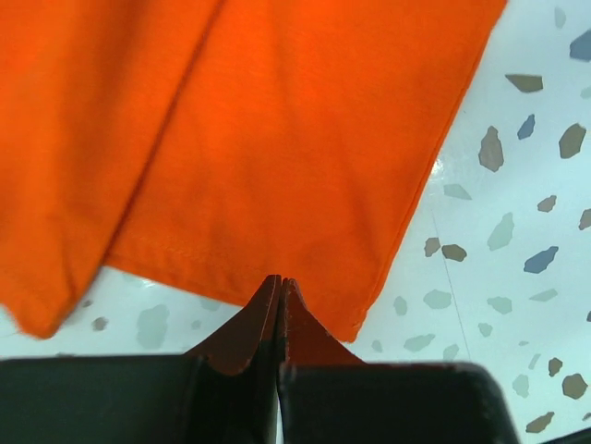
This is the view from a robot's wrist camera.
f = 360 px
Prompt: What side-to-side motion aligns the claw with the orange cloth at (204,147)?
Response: left by 3.4 cm

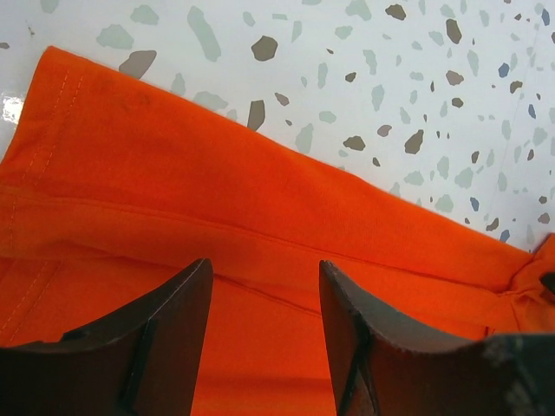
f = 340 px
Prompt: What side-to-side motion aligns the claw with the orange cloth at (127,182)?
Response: left by 7.6 cm

